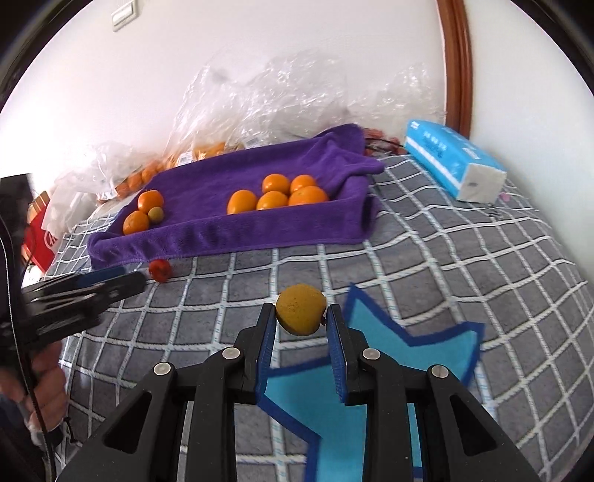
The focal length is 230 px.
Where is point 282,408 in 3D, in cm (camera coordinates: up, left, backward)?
(-8.7, 1.0, -10.6)

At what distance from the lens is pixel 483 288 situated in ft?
0.46

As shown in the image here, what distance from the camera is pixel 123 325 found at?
160mm

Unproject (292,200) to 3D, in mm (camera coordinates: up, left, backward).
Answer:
(50, 8, -217)

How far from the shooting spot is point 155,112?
0.41 m

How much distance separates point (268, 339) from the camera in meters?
0.09

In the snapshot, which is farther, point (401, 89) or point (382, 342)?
point (401, 89)

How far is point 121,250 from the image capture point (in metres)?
0.21

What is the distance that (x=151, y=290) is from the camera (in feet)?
0.63

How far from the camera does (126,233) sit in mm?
242

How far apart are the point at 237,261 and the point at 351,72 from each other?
47.8 cm

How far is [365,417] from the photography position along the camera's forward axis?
0.10m

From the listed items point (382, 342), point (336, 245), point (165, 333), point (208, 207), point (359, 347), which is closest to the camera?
point (359, 347)

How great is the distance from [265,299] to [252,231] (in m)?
0.07

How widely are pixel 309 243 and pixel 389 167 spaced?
19.3cm

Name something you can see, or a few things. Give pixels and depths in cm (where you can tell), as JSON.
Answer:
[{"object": "small red fruit", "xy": [160, 269], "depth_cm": 19.2}, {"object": "blue tissue pack", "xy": [452, 163], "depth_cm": 21.6}, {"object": "red box", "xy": [40, 230]}, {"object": "yellow-brown fruit", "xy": [300, 309], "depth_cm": 10.6}, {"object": "purple towel tray", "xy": [230, 233], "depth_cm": 20.6}]

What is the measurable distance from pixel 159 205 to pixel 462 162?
0.41 m

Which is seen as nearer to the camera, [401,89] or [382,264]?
[382,264]
